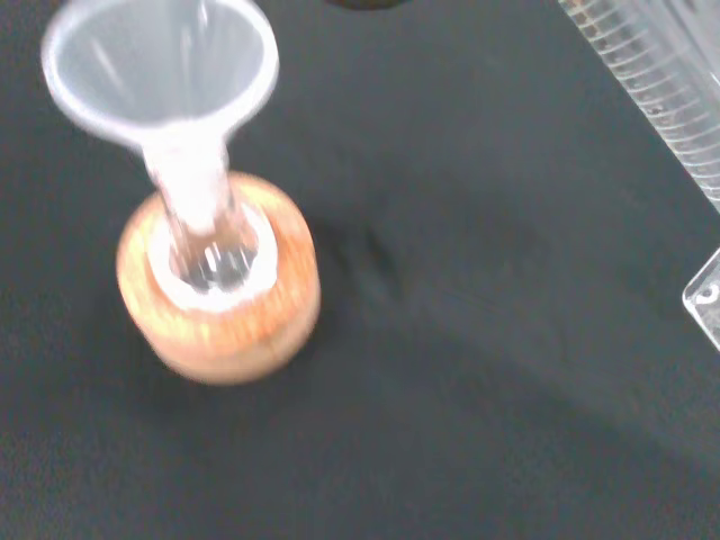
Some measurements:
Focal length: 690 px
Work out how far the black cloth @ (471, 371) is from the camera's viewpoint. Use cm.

29.1cm

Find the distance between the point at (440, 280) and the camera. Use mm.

313mm

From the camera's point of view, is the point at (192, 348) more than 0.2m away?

yes

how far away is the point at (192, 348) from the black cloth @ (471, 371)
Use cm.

11.5cm

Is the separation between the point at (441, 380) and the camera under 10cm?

no

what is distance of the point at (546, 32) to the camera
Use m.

0.394m

